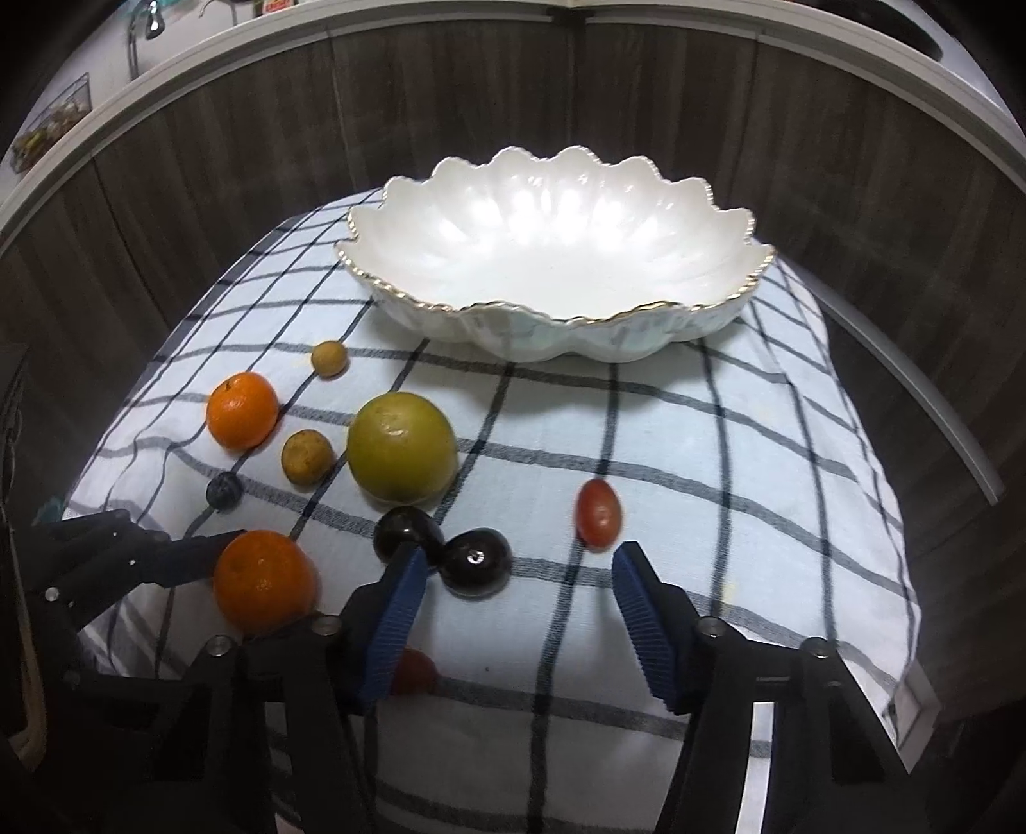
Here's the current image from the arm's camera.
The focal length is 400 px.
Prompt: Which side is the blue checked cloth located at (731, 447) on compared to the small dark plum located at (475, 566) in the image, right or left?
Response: right

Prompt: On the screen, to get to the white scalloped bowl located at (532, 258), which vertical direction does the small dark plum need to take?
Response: up

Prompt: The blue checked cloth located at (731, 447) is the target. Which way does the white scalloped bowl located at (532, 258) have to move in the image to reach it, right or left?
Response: right

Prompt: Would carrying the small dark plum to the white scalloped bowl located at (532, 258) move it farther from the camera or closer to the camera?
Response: farther

